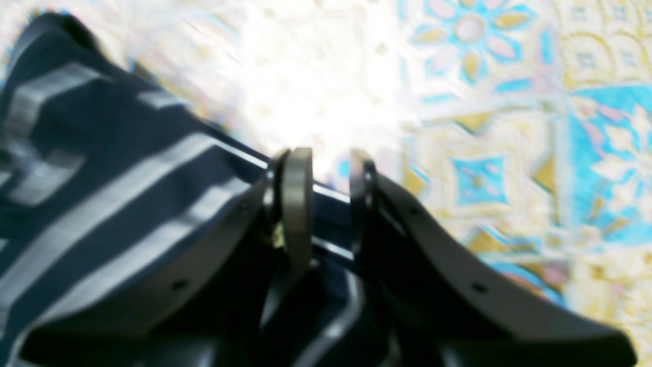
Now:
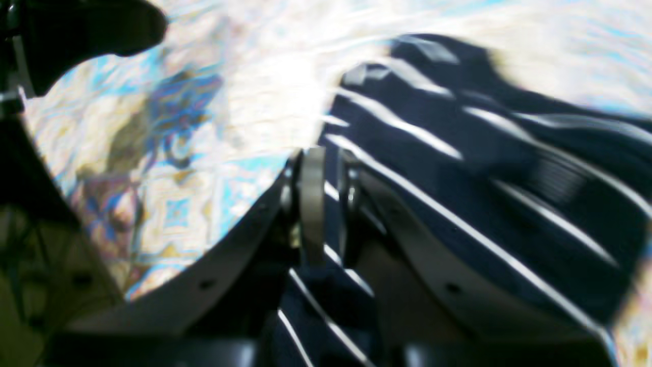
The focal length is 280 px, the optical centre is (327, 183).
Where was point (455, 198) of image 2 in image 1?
hidden
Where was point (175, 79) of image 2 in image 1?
out of view
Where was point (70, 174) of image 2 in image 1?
out of view
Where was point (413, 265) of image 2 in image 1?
on the gripper
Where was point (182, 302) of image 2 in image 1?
on the gripper
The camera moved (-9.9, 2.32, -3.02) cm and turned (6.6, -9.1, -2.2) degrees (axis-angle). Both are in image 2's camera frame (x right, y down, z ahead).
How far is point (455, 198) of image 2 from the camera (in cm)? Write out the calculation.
Same point in image 1: hidden, so can't triangulate
Estimated depth ≈ 17.8 cm
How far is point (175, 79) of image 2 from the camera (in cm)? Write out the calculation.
Same point in image 1: out of view, so can't triangulate
Estimated depth ≈ 27.4 cm
